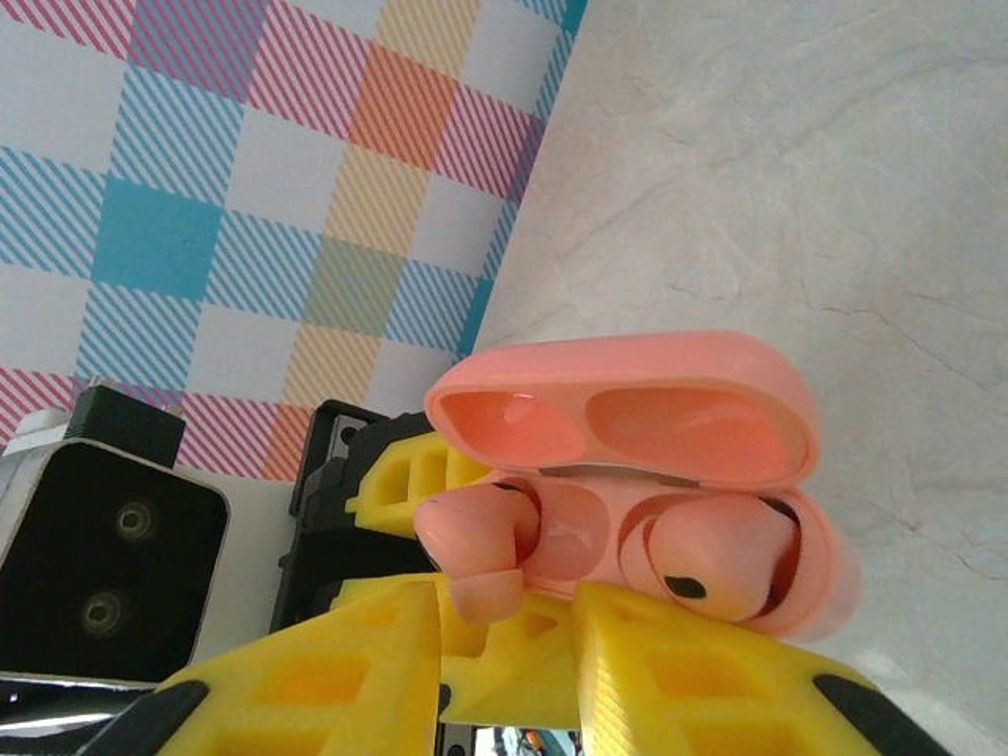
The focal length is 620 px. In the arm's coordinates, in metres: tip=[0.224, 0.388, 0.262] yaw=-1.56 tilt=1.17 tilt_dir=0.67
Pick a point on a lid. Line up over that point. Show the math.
Lid: pixel (709, 408)
Where the gripper would land: (506, 613)
Offset right in the picture: about 0.034 m
Offset up in the picture: about 0.025 m
Picture right, in the arm's axes = (cos(yaw), sin(yaw)) = (cos(-1.56), sin(-1.56)) = (0.011, -1.000)
Picture up, in the arm's axes = (-sin(yaw), cos(yaw)) = (1.000, 0.011)
Move = offset right * picture right + offset up * picture up = 0.034 * (0.011, -1.000) + 0.025 * (1.000, 0.011) = (0.025, -0.034) m
Goal = tip + move = (0.224, 0.388) + (0.025, -0.034) = (0.249, 0.354) m
Distance to move = sqrt(0.025^2 + (-0.034)^2) = 0.042 m
Lined up before the move (within 0.02 m)? 0.042 >= 0.02, so no
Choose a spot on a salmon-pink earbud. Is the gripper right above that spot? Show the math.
Salmon-pink earbud: pixel (715, 547)
Where the gripper would land: (506, 613)
Offset right in the picture: about 0.032 m
Offset up in the picture: about 0.008 m
Picture right, in the arm's axes = (cos(yaw), sin(yaw)) = (cos(-1.56), sin(-1.56)) = (0.011, -1.000)
Picture up, in the arm's axes = (-sin(yaw), cos(yaw)) = (1.000, 0.011)
Move = offset right * picture right + offset up * picture up = 0.032 * (0.011, -1.000) + 0.008 * (1.000, 0.011) = (0.008, -0.032) m
Goal = tip + move = (0.224, 0.388) + (0.008, -0.032) = (0.232, 0.356) m
Distance to move = sqrt(0.008^2 + (-0.032)^2) = 0.033 m
Lined up (within 0.02 m)? 0.033 >= 0.02, so no
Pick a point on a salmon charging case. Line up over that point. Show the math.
Salmon charging case: pixel (618, 429)
Where the gripper would land: (506, 613)
Offset right in the picture: about 0.022 m
Offset up in the picture: about 0.024 m
Picture right, in the arm's axes = (cos(yaw), sin(yaw)) = (cos(-1.56), sin(-1.56)) = (0.011, -1.000)
Picture up, in the arm's axes = (-sin(yaw), cos(yaw)) = (1.000, 0.011)
Move = offset right * picture right + offset up * picture up = 0.022 * (0.011, -1.000) + 0.024 * (1.000, 0.011) = (0.024, -0.022) m
Goal = tip + move = (0.224, 0.388) + (0.024, -0.022) = (0.248, 0.366) m
Distance to move = sqrt(0.024^2 + (-0.022)^2) = 0.033 m
Lined up before the move (within 0.02 m)? 0.033 >= 0.02, so no
